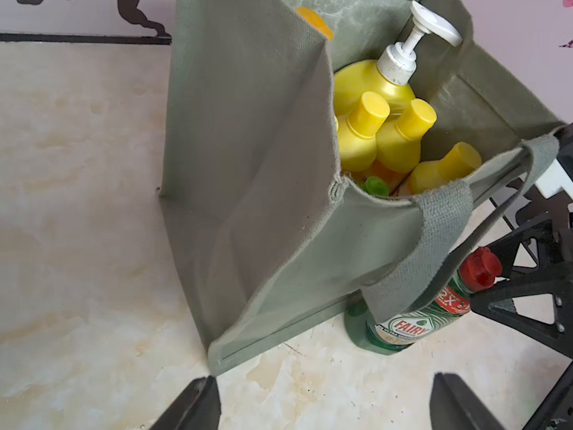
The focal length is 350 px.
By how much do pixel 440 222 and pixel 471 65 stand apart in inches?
8.13

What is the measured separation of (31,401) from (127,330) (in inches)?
3.17

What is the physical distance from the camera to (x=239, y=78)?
0.774ft

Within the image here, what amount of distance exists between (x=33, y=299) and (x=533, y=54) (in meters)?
0.849

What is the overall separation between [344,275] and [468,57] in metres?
0.224

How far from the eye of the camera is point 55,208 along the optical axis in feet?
1.299

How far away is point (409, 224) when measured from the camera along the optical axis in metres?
0.169

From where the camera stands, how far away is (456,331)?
494 mm

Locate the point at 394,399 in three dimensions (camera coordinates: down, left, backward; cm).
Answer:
(20.6, -13.2, -41.7)

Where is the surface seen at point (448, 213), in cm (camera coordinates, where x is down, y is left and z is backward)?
(-0.1, -8.0, -16.4)

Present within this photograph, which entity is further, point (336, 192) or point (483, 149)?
point (483, 149)

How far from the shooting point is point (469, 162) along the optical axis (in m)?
0.286

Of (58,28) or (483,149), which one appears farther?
(58,28)

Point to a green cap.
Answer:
[377,186]

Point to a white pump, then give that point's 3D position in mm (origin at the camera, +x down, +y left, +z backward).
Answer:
[398, 62], at (-137, -109, -321)

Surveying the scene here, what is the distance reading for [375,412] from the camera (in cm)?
40.2

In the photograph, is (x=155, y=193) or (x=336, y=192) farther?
(x=155, y=193)

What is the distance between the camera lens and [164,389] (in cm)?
34.9

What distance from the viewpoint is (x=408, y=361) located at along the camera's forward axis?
446mm
